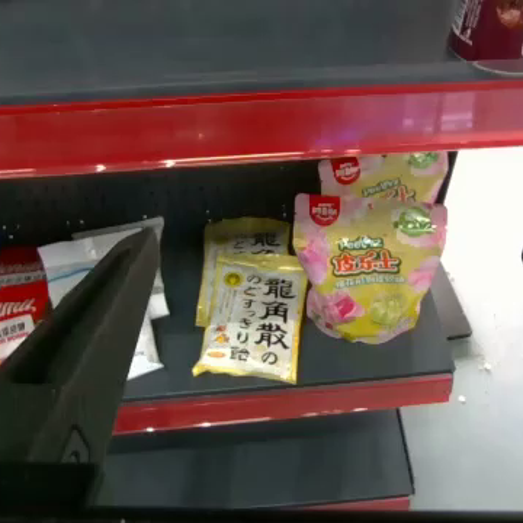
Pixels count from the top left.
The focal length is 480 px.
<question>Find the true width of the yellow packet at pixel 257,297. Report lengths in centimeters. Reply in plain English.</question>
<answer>The width across the yellow packet at pixel 257,297 works out to 11.7 cm.</answer>
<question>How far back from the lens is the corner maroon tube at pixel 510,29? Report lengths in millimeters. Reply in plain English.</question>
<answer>The camera is separated from the corner maroon tube at pixel 510,29 by 257 mm.</answer>
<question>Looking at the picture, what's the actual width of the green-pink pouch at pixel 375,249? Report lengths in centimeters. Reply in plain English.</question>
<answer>To fit around the green-pink pouch at pixel 375,249, the fingers should spread 15.6 cm.</answer>
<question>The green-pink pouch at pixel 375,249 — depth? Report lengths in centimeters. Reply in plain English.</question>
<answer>The distance between the lens and the green-pink pouch at pixel 375,249 is 54.0 cm.</answer>
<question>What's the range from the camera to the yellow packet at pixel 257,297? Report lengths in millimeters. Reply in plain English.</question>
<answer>In camera coordinates, the yellow packet at pixel 257,297 has a depth of 650 mm.</answer>
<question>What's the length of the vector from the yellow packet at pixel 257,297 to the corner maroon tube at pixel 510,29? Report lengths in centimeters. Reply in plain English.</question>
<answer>Measured in 3D, the distance from the yellow packet at pixel 257,297 to the corner maroon tube at pixel 510,29 is 46.2 cm.</answer>
